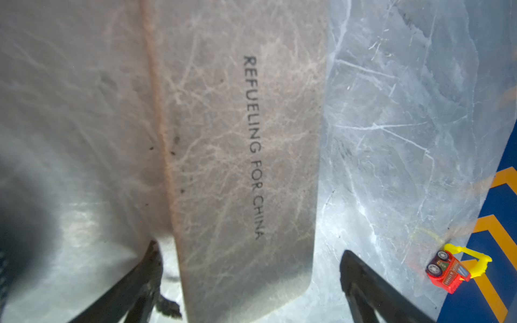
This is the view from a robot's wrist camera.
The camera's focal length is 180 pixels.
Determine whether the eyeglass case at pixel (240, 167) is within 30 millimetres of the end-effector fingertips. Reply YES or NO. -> NO
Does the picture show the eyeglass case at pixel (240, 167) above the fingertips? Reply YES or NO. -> YES
